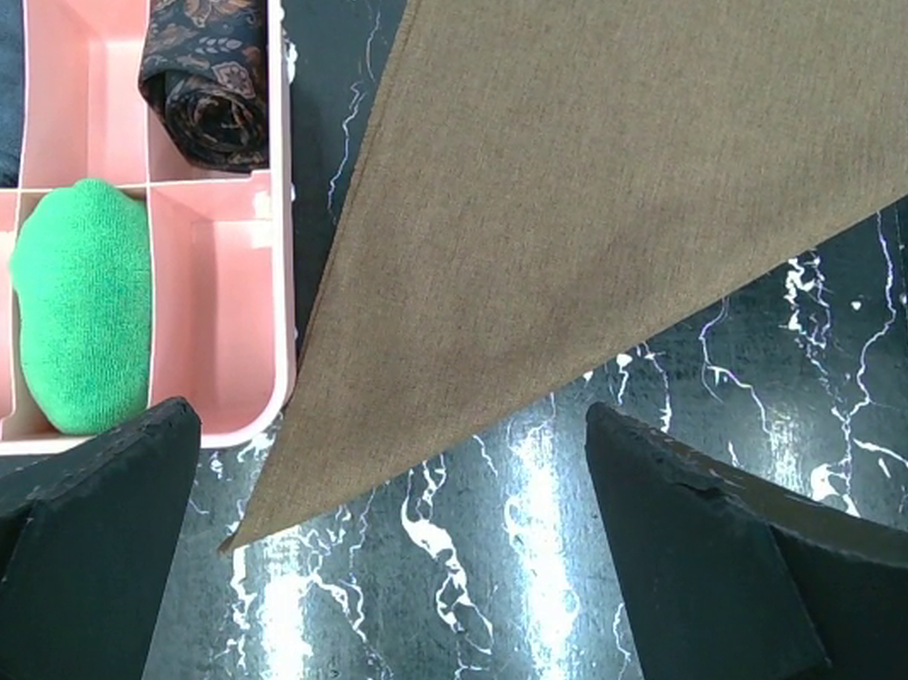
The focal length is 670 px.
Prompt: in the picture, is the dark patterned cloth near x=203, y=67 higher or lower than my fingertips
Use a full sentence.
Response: In the picture, the dark patterned cloth near x=203, y=67 appears higher than the fingertips.

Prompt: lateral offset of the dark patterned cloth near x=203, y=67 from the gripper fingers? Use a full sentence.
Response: I need to move sideways to line up with the dark patterned cloth near x=203, y=67, and the move is 0.085m left.

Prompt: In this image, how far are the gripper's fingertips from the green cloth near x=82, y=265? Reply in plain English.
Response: Straight-line range from the fingertips to the green cloth near x=82, y=265: 0.194m.

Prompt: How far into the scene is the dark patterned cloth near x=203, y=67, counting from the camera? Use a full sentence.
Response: The dark patterned cloth near x=203, y=67 is at a depth of 0.283m.

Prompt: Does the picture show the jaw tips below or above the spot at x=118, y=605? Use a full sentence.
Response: The jaw tips appear above the spot at x=118, y=605 in the picture.

